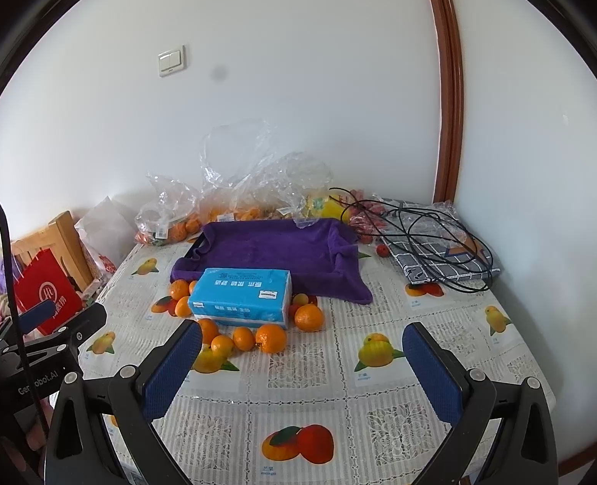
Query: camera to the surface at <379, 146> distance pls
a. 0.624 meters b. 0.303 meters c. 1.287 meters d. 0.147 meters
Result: a.
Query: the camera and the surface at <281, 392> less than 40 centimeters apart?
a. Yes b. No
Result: a.
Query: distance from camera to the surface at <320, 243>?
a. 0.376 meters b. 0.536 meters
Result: b.
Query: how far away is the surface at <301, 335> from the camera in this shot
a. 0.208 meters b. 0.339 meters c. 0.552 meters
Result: b.
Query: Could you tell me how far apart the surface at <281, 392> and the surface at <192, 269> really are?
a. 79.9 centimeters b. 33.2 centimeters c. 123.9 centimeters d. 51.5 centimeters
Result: b.
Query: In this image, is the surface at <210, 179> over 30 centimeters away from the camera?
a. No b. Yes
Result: b.
